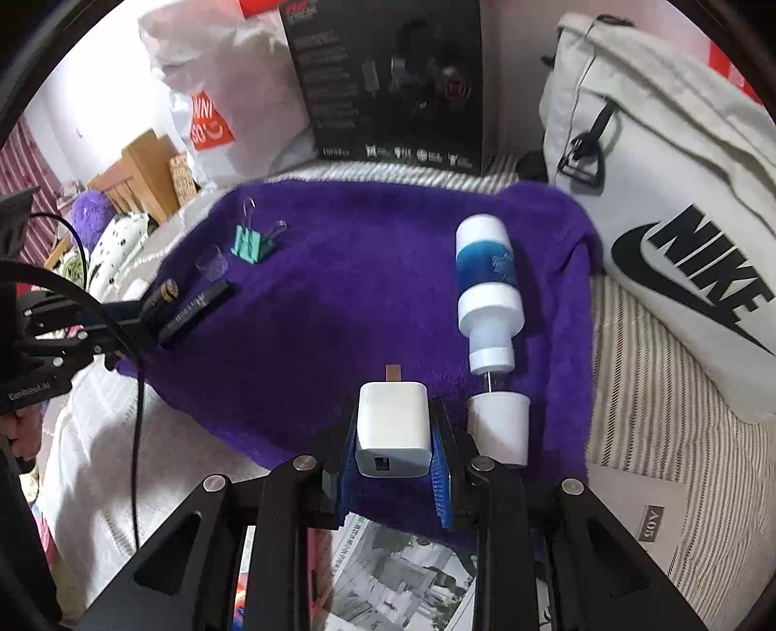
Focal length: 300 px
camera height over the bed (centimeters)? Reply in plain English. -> It's 15.4 cm up.
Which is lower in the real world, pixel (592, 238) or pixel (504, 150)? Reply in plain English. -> Pixel (504, 150) is lower.
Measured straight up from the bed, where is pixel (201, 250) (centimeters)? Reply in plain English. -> Its height is 2.0 cm.
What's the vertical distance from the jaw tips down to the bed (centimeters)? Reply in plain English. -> The drop is 2.7 cm.
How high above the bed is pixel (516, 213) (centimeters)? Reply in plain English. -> Its height is 3.3 cm.
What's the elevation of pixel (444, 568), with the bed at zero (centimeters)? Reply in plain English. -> Its height is 0.0 cm.
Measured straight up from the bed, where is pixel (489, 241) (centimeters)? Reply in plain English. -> It's 4.0 cm up.
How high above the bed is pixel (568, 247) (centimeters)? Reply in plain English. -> It's 3.5 cm up.
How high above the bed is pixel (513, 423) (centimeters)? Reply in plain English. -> It's 3.3 cm up.
